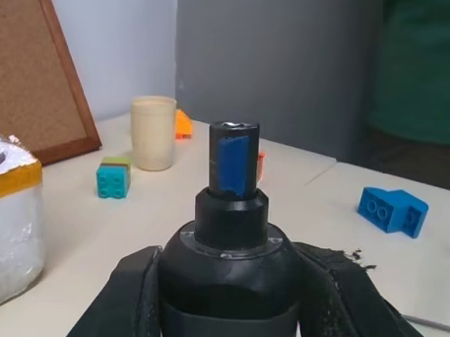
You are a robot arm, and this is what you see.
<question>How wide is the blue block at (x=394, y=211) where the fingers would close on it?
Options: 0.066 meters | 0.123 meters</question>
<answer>0.066 meters</answer>
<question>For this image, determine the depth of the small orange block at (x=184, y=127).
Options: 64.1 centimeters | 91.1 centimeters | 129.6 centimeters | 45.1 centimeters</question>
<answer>64.1 centimeters</answer>
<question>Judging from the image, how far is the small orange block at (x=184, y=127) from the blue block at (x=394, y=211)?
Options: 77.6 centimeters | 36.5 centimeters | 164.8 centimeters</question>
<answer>36.5 centimeters</answer>
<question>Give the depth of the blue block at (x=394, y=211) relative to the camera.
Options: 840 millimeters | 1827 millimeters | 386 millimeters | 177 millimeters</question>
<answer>386 millimeters</answer>
